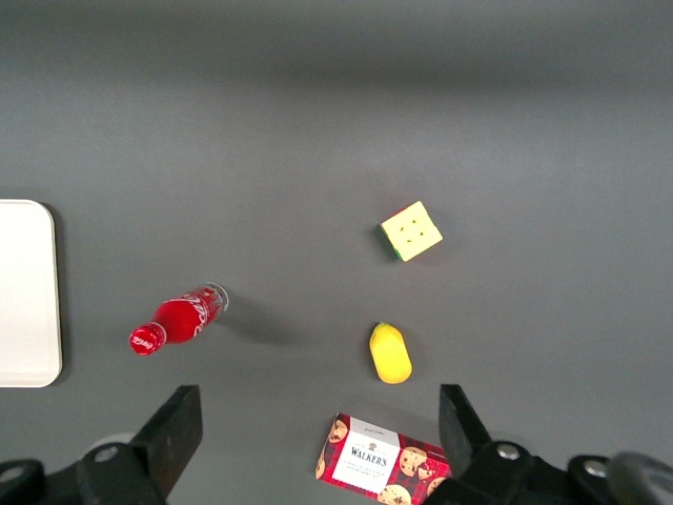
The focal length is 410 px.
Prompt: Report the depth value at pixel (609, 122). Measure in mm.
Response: approximately 550 millimetres

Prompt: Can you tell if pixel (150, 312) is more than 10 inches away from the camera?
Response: yes

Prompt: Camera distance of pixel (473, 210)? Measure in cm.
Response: approximately 56.0 centimetres

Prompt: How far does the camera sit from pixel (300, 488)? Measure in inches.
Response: approximately 23.5 inches

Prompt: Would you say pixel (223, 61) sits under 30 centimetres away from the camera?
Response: no

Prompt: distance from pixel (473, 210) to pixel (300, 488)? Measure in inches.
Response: approximately 18.7 inches

